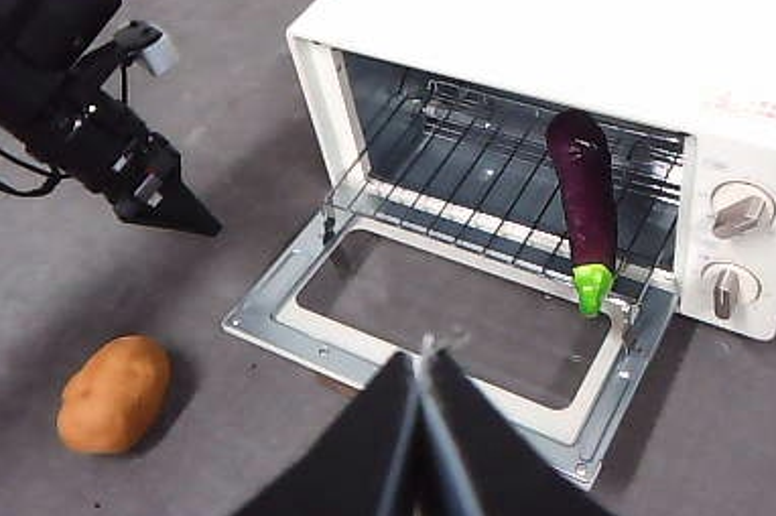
| width across the round orange-brown potato at (114,393) (inches) | 2.5 |
